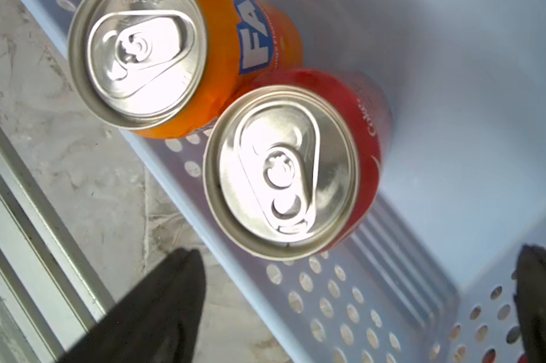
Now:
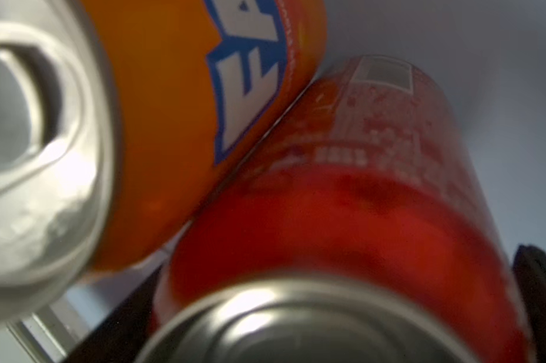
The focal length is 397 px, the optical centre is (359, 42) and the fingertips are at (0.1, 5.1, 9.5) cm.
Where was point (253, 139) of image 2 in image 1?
[255, 81]
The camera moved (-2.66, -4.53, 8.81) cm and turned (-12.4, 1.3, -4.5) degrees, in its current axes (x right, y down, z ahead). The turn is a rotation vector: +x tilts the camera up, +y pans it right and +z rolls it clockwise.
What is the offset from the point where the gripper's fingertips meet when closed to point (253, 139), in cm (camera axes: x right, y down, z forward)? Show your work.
In image 1: (255, 81)
Lens distortion: small
With the camera's turn undone = (255, 81) rotated by (12.4, -1.3, 4.5) degrees = (245, -14)
Parallax in y = -14 − 139 = -153 px
Pixels from centre = -14 − 42 = -56 px
Depth = (focal length × move down − pixels from centre × move ahead) ÷ parallax = (397 × (-4.53) − (-56) × 8.81) ÷ (-153) = (-1798.41 − (-493.36)) ÷ (-153) = -1305.05 ÷ (-153) = 8.5 cm
Right of the camera ≈ -2.3 cm
Down from the camera ≈ 1.9 cm
Offset = (right, down, depth) − fingertips = (-2.3, 1.9, 8.5) − (0.1, 5.1, 9.5) = (-2.4, -3.2, -1.0) cm
Is that point where the fingertips would close? no
